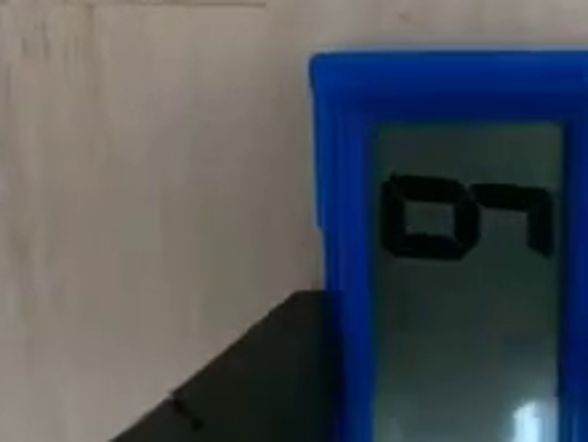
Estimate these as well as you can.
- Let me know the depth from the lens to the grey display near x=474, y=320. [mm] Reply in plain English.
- From the lens, the grey display near x=474, y=320 is about 95 mm away.
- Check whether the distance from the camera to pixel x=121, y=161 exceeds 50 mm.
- yes
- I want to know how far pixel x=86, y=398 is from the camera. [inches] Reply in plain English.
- From the lens, pixel x=86, y=398 is about 4.3 in away.
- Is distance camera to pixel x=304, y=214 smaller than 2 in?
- no
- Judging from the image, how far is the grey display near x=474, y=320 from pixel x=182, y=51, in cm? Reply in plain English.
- Between the grey display near x=474, y=320 and pixel x=182, y=51, the distance is 4.4 cm.
